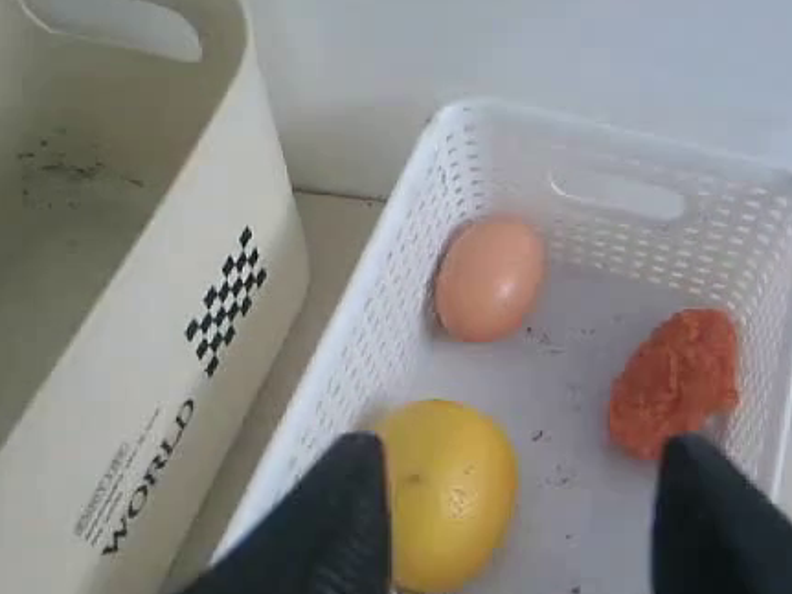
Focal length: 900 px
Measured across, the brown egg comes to 0.044 m.
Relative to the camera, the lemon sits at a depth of 0.302 m.
